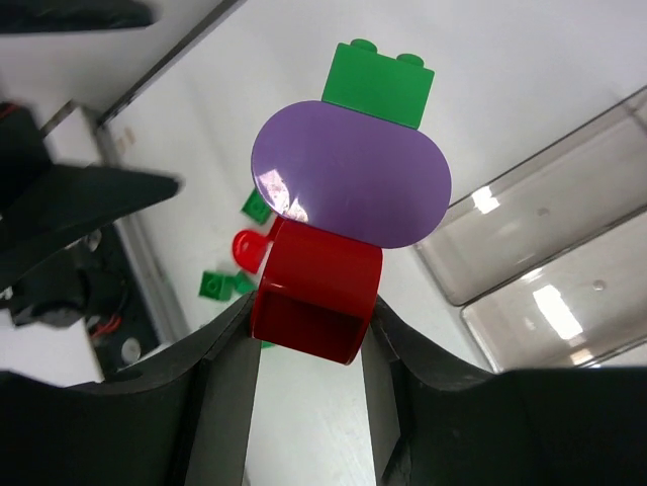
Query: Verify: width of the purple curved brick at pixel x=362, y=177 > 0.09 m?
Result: nope
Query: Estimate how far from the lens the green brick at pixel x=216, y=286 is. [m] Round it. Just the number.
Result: 0.46
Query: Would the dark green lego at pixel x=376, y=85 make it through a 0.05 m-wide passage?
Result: yep
